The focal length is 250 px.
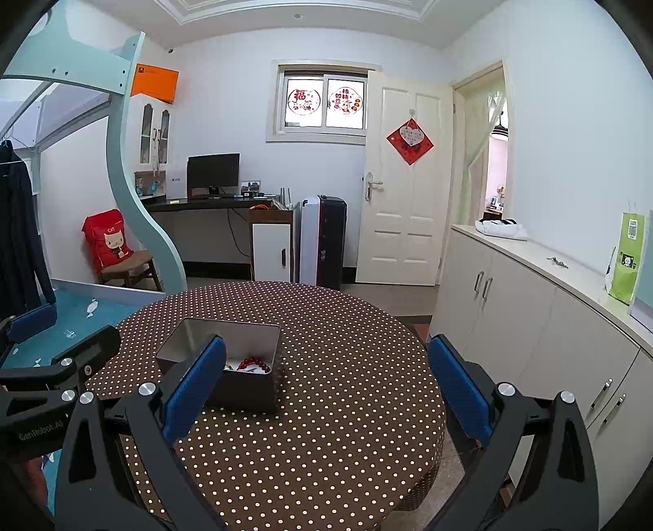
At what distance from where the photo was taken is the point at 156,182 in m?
1.86

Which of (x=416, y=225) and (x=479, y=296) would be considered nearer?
(x=479, y=296)

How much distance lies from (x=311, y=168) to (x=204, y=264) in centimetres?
143.2

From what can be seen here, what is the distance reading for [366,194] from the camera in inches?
83.32

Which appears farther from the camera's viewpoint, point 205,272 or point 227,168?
point 205,272

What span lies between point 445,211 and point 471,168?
0.54m

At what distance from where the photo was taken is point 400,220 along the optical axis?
2191 mm

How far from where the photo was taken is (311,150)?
2079mm

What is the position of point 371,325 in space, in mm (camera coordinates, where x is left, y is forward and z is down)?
(-83, 450, 108)

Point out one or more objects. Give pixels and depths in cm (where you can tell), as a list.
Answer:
- green bag [626,257]
- white cabinet counter [551,270]
- red bracelet [255,362]
- tin [245,392]: 24.2 cm

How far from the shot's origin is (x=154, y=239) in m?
0.78

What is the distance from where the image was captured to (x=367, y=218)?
86.17 inches

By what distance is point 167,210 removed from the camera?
172.6 centimetres

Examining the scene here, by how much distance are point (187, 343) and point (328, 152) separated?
2.12 meters

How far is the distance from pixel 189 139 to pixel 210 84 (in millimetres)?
592

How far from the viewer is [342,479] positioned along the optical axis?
178 millimetres

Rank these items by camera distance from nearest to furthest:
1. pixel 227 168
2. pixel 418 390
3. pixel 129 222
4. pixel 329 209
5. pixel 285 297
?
pixel 418 390, pixel 285 297, pixel 129 222, pixel 329 209, pixel 227 168

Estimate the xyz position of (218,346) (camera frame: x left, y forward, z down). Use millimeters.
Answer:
(48, 102, 36)
